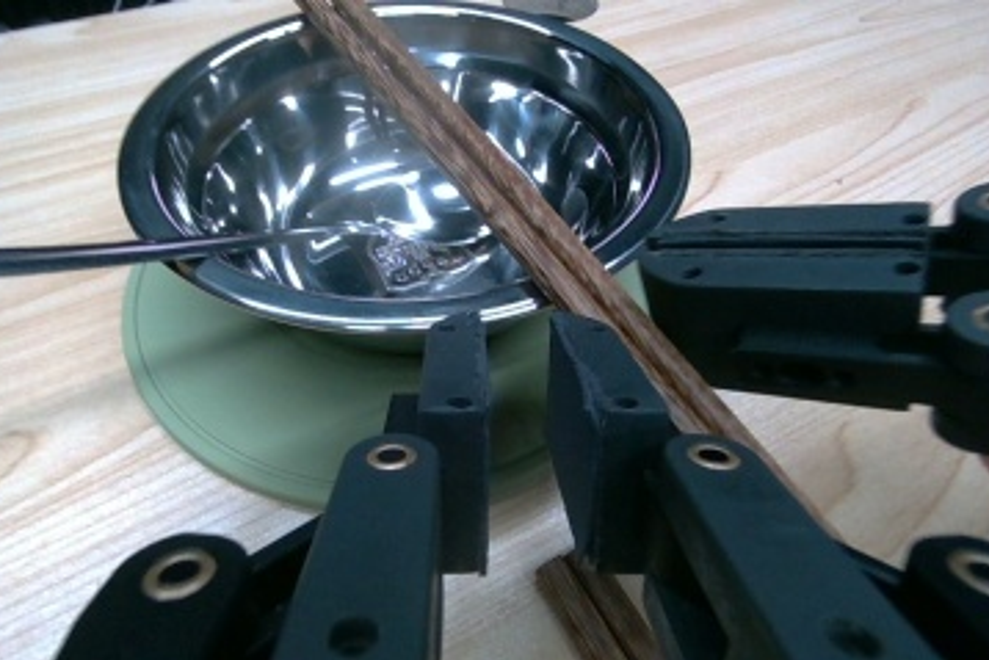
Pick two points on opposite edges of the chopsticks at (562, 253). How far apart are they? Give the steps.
Physical size ≈ 1.0 cm
Edge pixels: (535, 278), (578, 240)
Size in the image = √((578 - 535)² + (278 - 240)²) = 57 px
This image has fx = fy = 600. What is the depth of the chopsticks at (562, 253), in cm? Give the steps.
Depth = focal length · physical size / size in the image = 600 · 1.0 / 57 = 10.5 cm
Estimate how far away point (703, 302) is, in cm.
9.1
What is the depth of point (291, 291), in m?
0.113
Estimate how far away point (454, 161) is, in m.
0.125
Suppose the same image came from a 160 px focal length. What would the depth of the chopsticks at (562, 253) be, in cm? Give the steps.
Depth = focal length · physical size / size in the image = 160 · 1.0 / 57 = 2.8 cm
